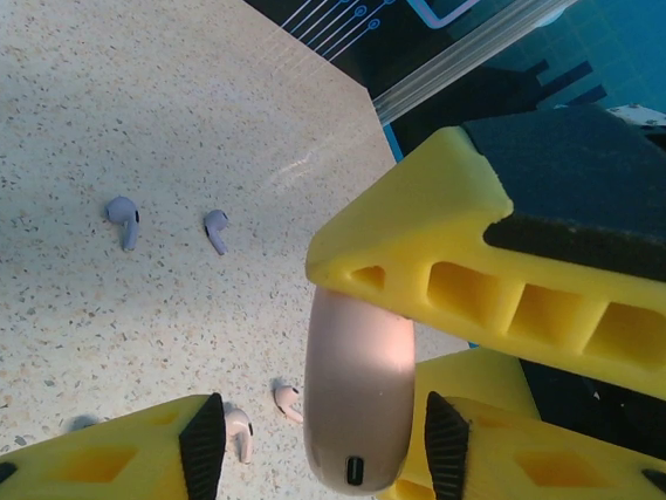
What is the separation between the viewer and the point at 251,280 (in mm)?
346

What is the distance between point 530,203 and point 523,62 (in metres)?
0.762

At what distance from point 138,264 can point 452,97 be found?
657 mm

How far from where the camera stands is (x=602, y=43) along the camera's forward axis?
2.154 feet

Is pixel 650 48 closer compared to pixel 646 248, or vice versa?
pixel 646 248

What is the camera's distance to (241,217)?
1.209ft

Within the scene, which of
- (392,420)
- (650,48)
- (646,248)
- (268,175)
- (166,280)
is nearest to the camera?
(646,248)

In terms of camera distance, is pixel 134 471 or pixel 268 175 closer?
pixel 134 471

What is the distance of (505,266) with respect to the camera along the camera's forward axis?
0.066 metres

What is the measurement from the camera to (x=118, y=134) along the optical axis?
0.301 metres

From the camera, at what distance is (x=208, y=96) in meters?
0.404

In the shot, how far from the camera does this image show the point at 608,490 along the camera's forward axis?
0.204ft

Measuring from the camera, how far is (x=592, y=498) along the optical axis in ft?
0.202

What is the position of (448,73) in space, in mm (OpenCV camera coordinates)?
(193, -295, 766)

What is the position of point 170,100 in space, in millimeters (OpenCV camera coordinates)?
(-130, -120, 360)

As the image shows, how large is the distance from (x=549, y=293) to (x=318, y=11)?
62.5 centimetres

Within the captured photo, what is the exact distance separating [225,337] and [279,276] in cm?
8.7

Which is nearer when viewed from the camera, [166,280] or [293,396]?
[166,280]

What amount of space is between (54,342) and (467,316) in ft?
0.696

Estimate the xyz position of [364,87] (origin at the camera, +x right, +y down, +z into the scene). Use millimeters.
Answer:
(54, -279, 785)

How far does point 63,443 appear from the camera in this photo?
71 mm

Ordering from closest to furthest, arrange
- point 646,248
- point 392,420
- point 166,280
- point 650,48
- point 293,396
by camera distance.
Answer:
point 646,248 < point 392,420 < point 166,280 < point 293,396 < point 650,48
